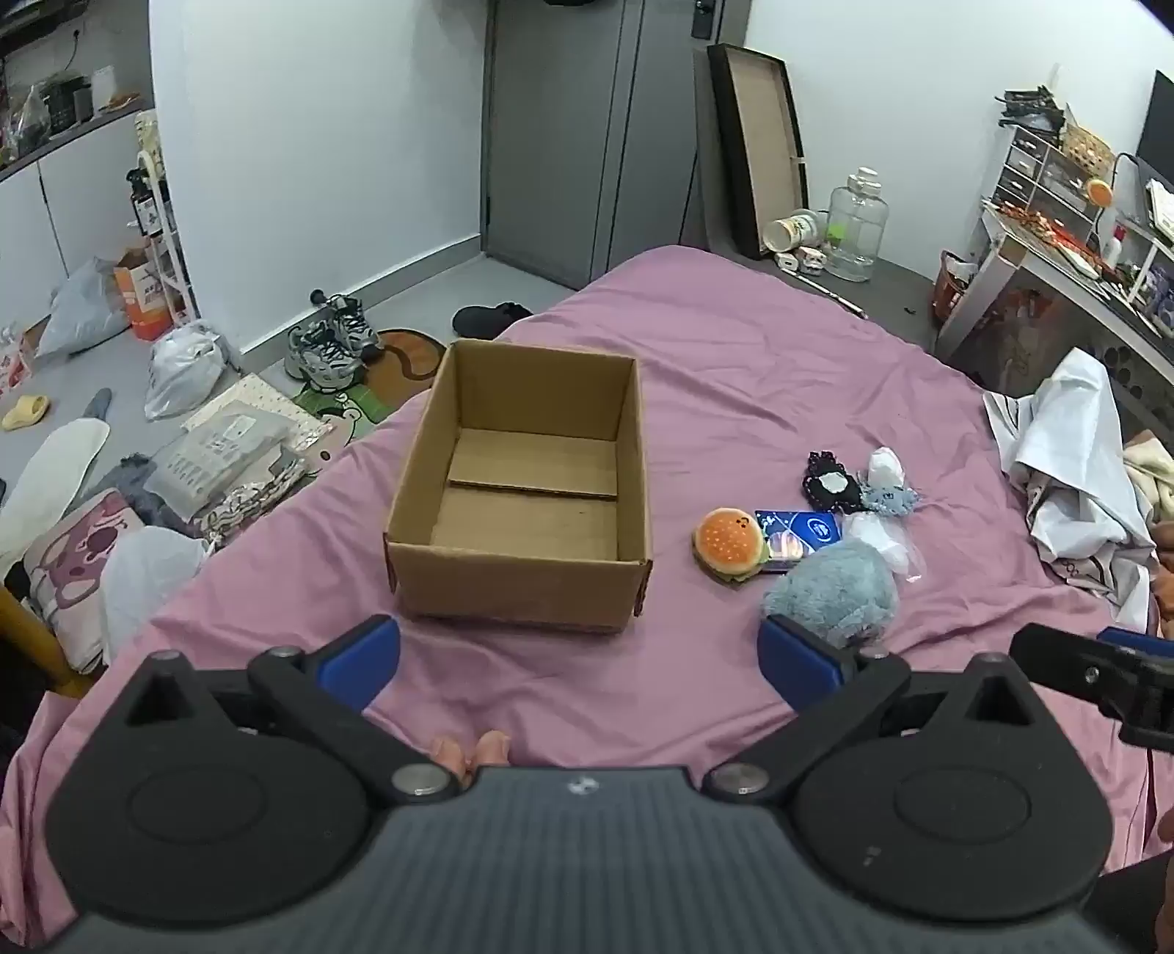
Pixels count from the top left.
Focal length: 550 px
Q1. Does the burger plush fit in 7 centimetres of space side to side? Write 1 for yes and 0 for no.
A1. 1

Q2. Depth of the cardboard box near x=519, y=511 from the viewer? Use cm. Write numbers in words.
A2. forty-four centimetres

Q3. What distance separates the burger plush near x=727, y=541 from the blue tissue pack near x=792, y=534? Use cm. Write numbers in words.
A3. six centimetres

